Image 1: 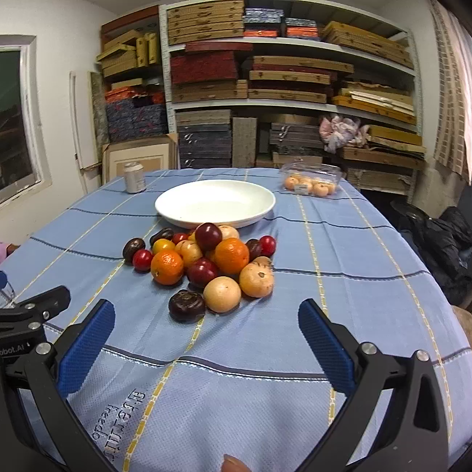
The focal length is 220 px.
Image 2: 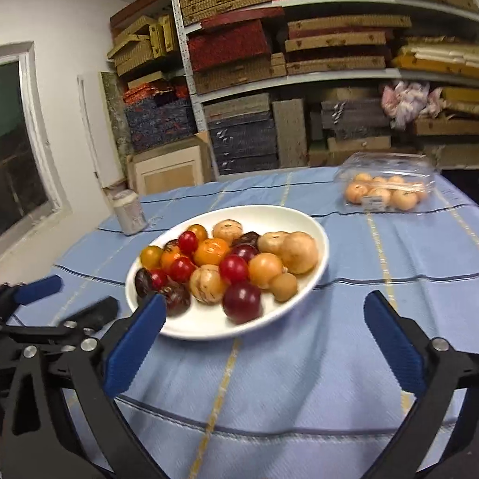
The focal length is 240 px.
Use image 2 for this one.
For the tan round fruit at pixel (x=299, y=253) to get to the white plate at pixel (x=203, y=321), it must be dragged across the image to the left.
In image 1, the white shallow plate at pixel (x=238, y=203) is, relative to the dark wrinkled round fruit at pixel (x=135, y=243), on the right.
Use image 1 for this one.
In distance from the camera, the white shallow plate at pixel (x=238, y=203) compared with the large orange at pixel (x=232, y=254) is farther.
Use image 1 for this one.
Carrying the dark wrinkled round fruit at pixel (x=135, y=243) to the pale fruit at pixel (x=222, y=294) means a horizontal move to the right in the frame.
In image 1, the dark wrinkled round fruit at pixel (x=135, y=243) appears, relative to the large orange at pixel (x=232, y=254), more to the left.
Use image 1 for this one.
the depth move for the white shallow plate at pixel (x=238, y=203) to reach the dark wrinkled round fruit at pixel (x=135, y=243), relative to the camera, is closer
